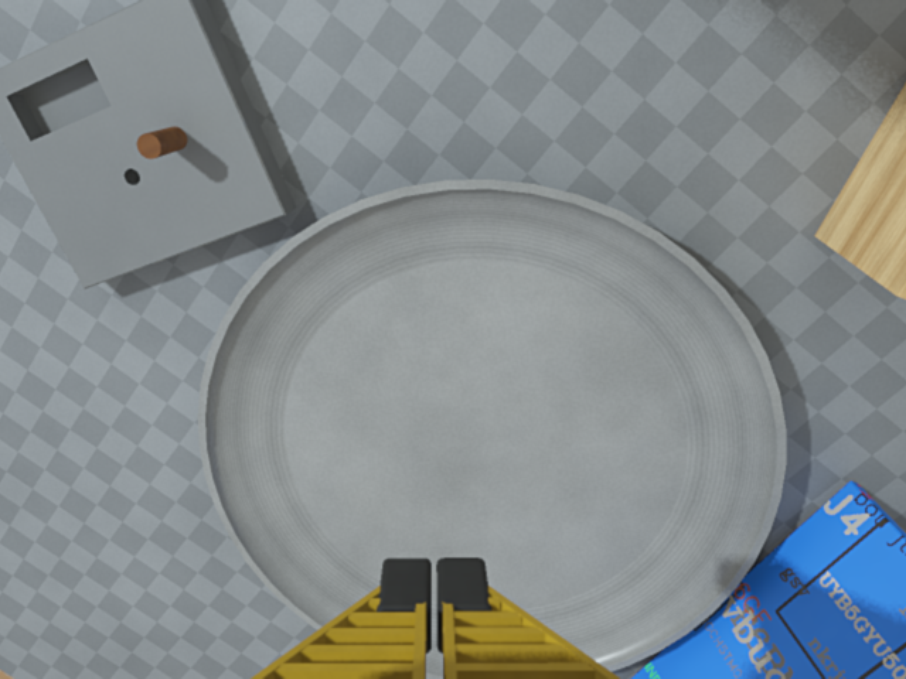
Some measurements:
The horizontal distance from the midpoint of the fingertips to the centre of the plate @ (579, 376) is 4 cm.
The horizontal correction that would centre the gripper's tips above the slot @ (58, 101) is 14 cm.
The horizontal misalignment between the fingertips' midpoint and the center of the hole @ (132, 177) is 11 cm.
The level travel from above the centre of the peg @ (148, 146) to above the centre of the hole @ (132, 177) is 2 cm.
